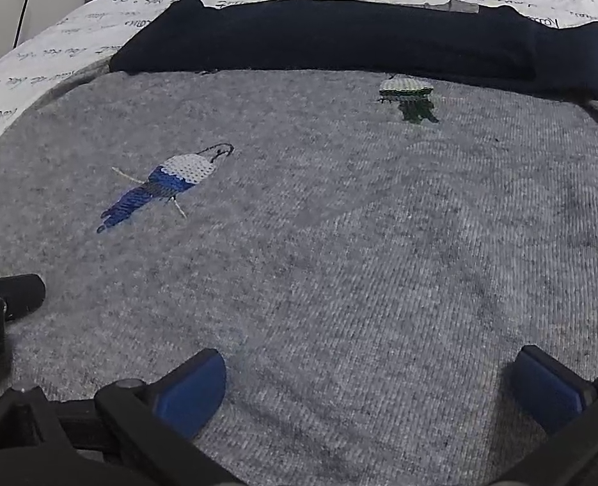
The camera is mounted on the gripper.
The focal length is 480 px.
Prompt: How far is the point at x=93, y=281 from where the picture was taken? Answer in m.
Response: 0.192

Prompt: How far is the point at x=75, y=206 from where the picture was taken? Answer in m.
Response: 0.238

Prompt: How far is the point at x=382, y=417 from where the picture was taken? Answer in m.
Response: 0.133

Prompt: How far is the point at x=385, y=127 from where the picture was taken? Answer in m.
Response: 0.254

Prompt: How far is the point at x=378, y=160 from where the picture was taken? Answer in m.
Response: 0.232

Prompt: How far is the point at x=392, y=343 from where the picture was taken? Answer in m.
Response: 0.152

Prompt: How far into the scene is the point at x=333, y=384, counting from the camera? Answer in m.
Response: 0.144

